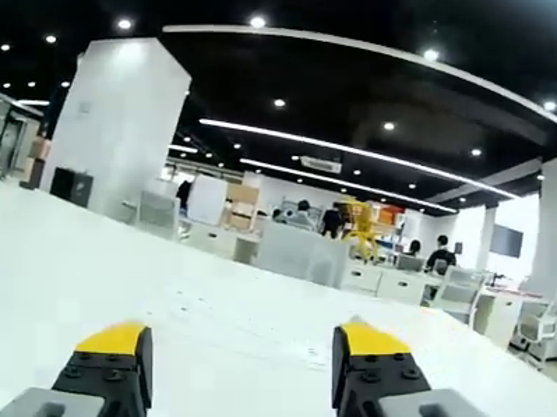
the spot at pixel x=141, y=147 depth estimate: 115 inches.
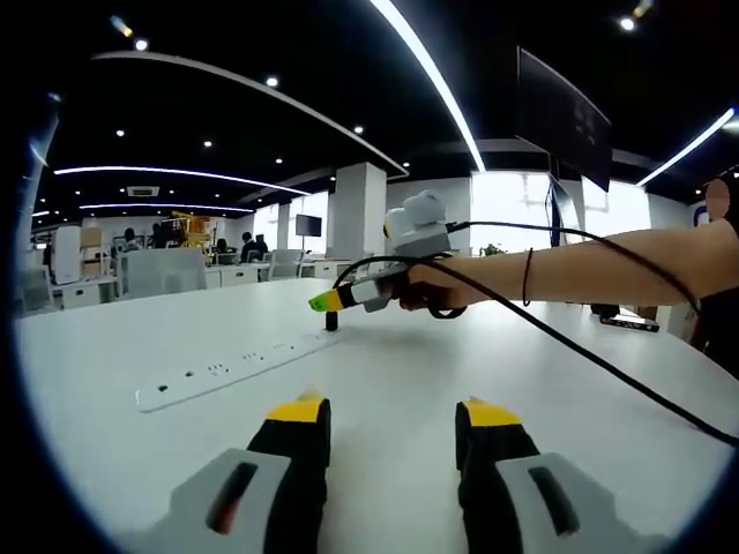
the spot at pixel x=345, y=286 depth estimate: 11 inches.
